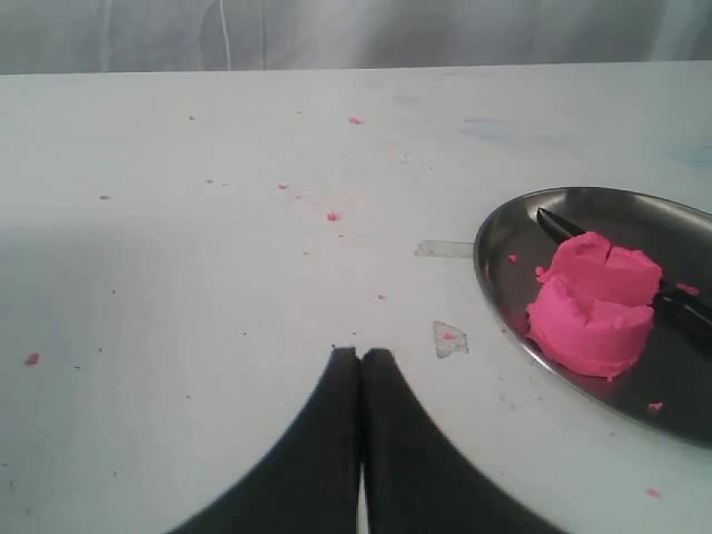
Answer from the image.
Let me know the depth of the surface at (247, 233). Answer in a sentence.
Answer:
The camera is 414 mm from the surface at (247, 233).
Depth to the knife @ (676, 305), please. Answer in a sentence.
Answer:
I'd say 377 mm.
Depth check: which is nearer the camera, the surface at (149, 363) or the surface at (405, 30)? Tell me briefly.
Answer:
The surface at (149, 363).
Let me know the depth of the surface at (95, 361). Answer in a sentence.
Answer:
It's roughly 310 mm from the lens.
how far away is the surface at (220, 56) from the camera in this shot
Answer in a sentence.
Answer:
That's 697 mm.
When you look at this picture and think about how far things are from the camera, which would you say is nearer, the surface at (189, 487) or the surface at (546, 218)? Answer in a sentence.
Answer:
The surface at (189, 487) is closer to the camera.
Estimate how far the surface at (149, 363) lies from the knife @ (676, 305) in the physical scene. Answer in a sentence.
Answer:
It comes to 342 mm.
